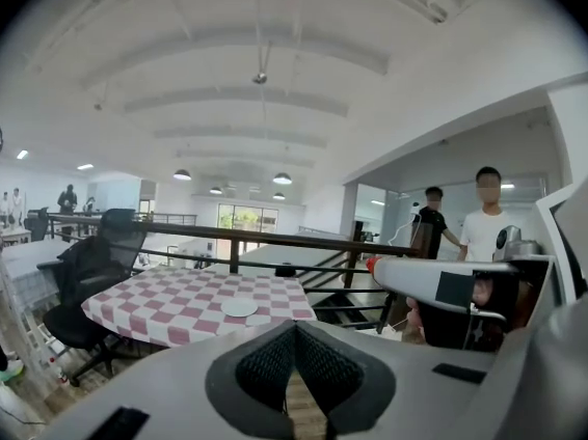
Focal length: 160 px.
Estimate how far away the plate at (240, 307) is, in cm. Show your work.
Physical span ≈ 14.9 cm
Edge pixels: (221, 307), (257, 307)
Span in the image = 257 − 221 = 36 px
Distance from the camera = focal length × physical span ÷ span in the image = 160 × 14.9 ÷ 36 = 66.2 cm
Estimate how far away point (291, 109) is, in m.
2.841
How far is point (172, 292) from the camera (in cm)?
62.7
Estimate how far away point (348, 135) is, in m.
2.907
